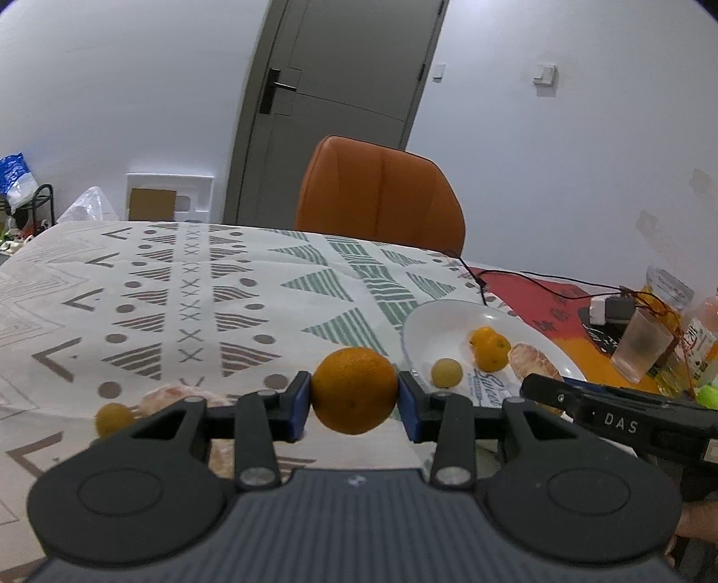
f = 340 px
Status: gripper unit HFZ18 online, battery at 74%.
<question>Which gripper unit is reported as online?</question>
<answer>HFZ18</answer>
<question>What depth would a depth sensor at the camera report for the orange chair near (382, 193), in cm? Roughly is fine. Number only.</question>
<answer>83</answer>
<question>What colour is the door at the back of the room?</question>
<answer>Grey</answer>
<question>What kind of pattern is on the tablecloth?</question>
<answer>It has a geometric pattern with striped triangles, dots, zigzags and crosses.</answer>
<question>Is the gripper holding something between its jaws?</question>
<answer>Yes, it is holding a round orange fruit.</answer>
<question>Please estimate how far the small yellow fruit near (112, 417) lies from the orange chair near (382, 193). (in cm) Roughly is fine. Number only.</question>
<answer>79</answer>
